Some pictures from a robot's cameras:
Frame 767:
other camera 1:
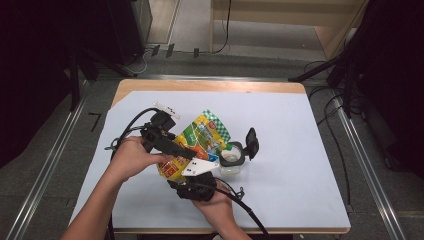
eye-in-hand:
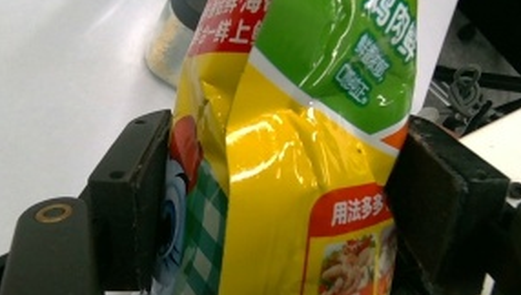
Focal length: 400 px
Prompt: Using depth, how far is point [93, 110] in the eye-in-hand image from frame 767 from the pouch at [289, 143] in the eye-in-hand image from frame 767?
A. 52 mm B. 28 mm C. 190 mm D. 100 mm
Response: C

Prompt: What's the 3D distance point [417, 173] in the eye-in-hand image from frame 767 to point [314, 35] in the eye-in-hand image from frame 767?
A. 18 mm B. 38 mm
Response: B

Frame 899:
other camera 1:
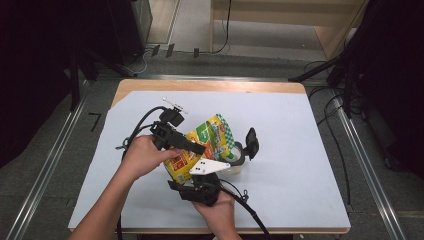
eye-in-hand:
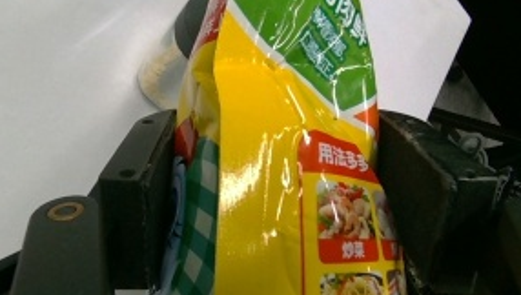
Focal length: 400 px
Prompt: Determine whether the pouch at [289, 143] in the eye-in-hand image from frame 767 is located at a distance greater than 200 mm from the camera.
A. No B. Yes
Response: A

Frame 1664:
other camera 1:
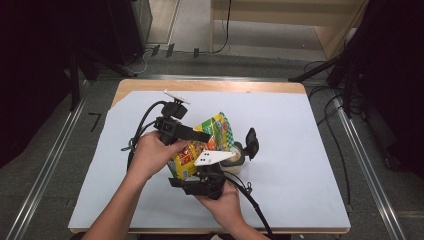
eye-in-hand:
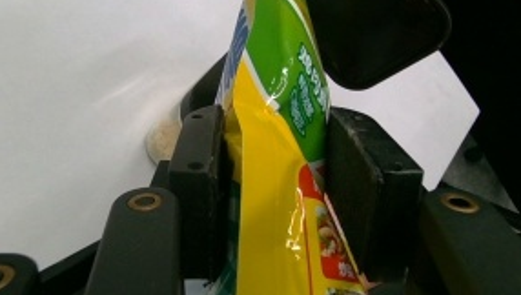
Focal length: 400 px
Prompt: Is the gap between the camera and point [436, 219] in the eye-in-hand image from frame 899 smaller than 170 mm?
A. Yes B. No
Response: A

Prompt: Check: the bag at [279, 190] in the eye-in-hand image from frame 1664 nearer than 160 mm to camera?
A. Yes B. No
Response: A

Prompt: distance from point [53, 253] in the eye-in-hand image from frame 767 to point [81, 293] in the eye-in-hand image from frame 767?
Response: 10 mm

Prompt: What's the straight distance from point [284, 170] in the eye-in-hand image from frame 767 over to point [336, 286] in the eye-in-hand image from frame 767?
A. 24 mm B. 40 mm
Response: A

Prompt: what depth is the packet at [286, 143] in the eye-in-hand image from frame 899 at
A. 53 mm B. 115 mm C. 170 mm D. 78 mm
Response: D

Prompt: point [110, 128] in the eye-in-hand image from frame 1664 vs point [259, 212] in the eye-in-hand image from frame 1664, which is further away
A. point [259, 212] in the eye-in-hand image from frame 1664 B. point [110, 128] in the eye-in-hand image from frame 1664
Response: B

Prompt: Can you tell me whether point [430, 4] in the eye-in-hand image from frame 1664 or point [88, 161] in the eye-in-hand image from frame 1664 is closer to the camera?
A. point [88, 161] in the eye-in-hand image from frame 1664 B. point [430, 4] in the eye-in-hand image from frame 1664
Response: B

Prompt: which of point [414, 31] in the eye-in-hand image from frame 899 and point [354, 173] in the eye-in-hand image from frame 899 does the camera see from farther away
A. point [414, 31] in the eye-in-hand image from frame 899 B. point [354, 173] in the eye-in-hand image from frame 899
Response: A

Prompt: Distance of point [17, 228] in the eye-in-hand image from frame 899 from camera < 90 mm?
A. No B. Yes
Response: A

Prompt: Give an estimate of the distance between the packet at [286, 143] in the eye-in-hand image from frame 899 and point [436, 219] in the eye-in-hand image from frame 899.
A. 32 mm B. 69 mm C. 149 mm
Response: A

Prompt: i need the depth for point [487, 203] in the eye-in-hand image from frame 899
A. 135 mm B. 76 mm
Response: B

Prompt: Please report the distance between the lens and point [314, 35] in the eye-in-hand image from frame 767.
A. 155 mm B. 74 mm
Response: B

